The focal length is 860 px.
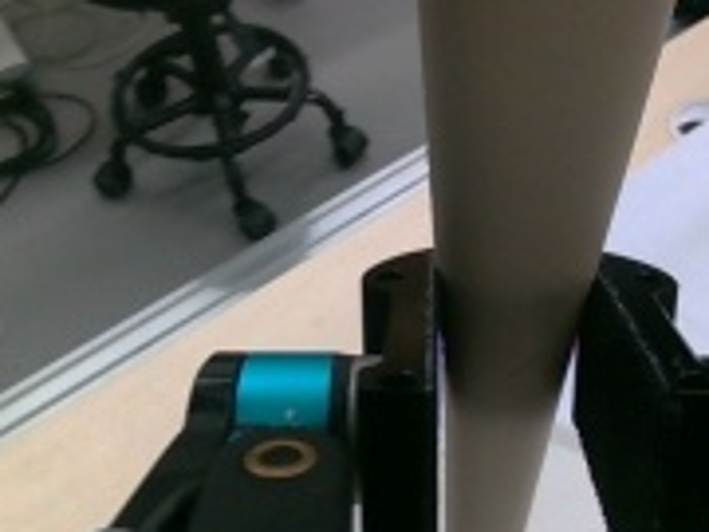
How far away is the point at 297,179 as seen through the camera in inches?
58.17

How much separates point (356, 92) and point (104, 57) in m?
0.526

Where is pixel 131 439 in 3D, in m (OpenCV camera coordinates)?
(-0.115, 0.091, 0.455)

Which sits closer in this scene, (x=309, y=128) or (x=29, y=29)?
(x=309, y=128)

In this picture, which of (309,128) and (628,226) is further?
(309,128)

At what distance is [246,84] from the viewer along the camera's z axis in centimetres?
158.8

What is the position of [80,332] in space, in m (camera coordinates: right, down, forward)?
(-0.408, 0.101, 1.320)

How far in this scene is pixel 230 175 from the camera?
139.2 cm

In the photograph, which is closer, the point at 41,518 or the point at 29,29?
the point at 41,518

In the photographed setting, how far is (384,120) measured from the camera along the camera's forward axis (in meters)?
1.527

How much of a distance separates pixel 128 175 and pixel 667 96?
1.073m

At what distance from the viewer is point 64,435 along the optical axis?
46.2 cm

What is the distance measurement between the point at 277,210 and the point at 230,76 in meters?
0.232

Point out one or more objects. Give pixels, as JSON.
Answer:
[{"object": "handle", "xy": [541, 49]}]

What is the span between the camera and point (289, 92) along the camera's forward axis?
4.721 ft

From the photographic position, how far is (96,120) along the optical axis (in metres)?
1.614

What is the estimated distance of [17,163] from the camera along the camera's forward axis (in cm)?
153.2

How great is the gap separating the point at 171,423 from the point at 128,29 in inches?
58.27
